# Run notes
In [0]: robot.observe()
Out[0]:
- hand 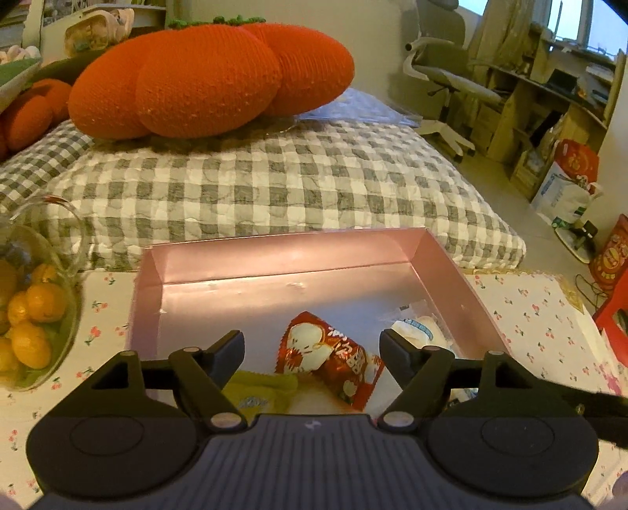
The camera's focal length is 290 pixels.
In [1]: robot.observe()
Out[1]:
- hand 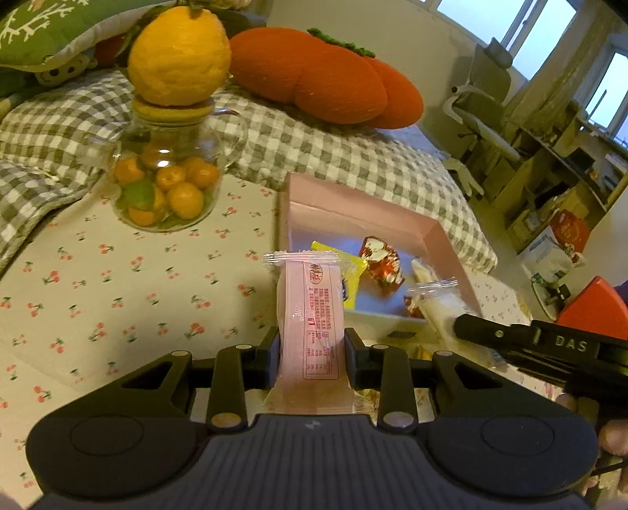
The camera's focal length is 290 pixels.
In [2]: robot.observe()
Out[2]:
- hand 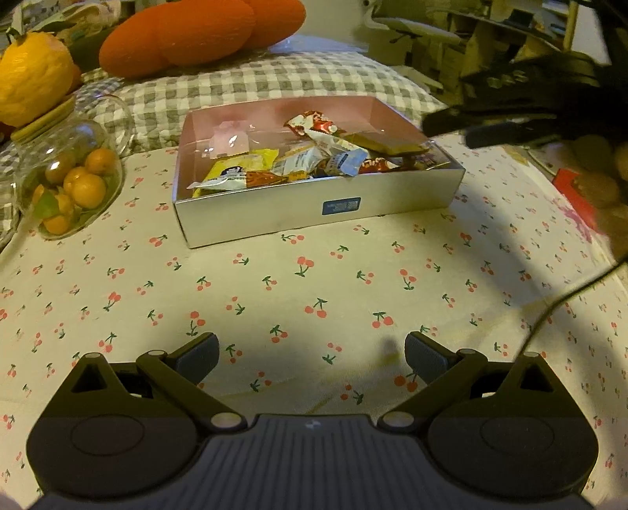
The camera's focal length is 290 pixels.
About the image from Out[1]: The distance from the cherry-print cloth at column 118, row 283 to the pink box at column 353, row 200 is 305 mm.
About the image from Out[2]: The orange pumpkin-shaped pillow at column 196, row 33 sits 260 mm from the camera.
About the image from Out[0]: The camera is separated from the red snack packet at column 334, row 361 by 172 mm.
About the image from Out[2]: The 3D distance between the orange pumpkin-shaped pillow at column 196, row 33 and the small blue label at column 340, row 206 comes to 303 mm.
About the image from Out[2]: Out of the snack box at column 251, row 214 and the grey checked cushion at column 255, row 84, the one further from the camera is the grey checked cushion.
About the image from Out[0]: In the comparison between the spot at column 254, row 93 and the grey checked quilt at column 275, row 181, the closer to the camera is the spot at column 254, row 93.
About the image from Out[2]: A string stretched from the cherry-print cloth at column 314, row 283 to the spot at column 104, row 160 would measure 257 mm.
